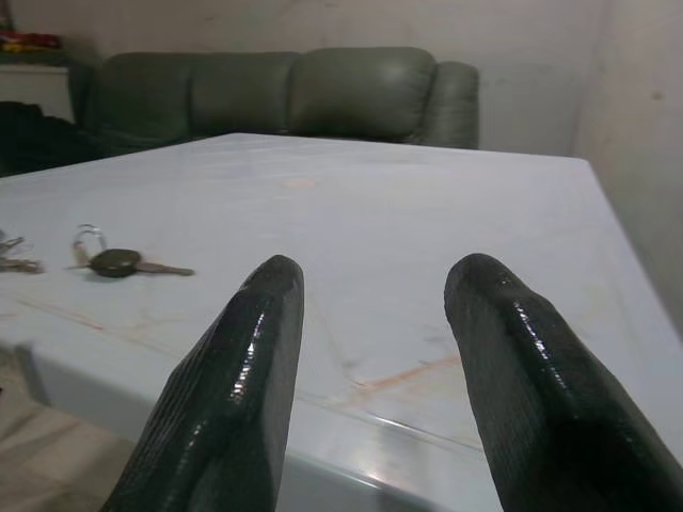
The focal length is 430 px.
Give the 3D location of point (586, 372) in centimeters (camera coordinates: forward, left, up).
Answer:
(6.1, -3.5, -1.7)

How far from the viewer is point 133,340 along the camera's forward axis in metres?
0.23

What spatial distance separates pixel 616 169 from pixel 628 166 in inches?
3.39

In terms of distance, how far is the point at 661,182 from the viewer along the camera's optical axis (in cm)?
73.5

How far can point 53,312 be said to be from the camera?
254mm

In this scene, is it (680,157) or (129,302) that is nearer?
(129,302)

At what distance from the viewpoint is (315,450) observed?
16.1cm

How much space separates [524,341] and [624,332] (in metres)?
0.21

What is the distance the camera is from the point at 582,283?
291 millimetres

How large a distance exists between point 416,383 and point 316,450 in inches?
2.22

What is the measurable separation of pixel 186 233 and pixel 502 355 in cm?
35.3

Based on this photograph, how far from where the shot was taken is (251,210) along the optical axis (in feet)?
1.46

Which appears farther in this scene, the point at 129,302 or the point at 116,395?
the point at 129,302

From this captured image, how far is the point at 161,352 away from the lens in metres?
0.22

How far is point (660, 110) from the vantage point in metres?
0.77

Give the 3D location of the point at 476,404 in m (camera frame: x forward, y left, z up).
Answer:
(0.084, -0.027, -0.030)

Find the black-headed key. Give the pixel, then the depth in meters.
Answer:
(118, 264), 0.294 meters

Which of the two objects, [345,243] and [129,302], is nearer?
[129,302]
